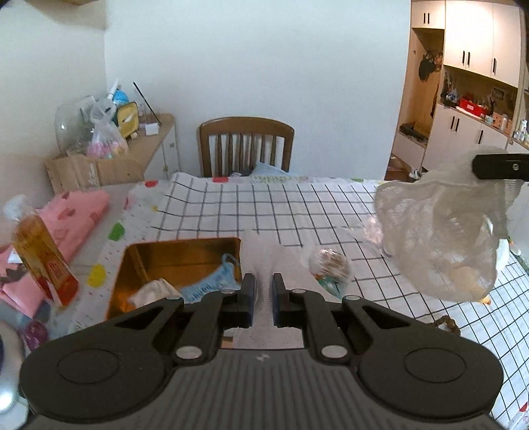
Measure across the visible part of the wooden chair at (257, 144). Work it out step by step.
True size ~ 45.7 cm
Edge pixels: (198, 149), (293, 141)
Size in pixels = sqrt((293 - 198)**2 + (149 - 141)**2) = 95 px
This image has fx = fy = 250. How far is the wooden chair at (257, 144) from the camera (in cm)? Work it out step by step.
Depth = focal length * true size / size in pixels = 250 * 45.7 / 95 = 120.3 cm
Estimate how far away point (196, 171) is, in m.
1.295
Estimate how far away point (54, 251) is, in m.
0.274
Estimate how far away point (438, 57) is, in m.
1.936
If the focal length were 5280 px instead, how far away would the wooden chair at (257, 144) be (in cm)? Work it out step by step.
Depth = focal length * true size / size in pixels = 5280 * 45.7 / 95 = 2540.0 cm
